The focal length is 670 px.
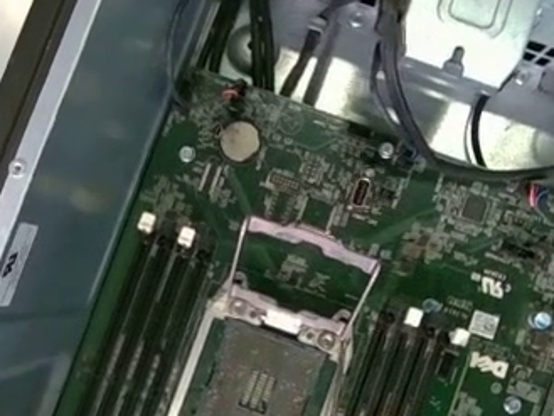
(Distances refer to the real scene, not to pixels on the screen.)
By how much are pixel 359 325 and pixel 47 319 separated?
0.482 feet

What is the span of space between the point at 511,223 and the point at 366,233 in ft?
0.240

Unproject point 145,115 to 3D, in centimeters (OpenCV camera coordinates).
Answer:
(-6.1, -4.3, 31.4)

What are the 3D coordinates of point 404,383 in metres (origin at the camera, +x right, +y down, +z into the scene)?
(0.062, 0.085, 0.320)

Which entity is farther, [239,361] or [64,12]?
[239,361]

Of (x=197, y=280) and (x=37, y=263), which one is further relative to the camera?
(x=197, y=280)

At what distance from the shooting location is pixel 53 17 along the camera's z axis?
0.636ft

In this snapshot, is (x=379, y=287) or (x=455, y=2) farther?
(x=379, y=287)

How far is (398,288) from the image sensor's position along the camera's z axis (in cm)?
33.2

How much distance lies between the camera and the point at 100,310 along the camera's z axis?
0.332 metres

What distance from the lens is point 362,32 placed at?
1.190 ft

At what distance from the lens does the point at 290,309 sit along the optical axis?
32.5 centimetres

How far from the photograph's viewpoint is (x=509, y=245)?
334mm

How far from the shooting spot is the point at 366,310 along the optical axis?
0.330m

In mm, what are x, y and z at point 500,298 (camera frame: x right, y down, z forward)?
(112, 45, 331)

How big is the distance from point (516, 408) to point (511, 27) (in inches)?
7.09

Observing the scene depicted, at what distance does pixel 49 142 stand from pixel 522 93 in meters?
0.259

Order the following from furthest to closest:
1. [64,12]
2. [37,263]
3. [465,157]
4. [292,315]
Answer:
[465,157] > [292,315] > [37,263] > [64,12]

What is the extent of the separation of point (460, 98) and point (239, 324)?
166mm

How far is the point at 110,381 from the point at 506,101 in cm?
25.0

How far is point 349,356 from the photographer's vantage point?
1.070ft

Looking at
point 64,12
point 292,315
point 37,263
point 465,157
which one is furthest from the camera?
point 465,157

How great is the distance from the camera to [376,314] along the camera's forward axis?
33.0cm
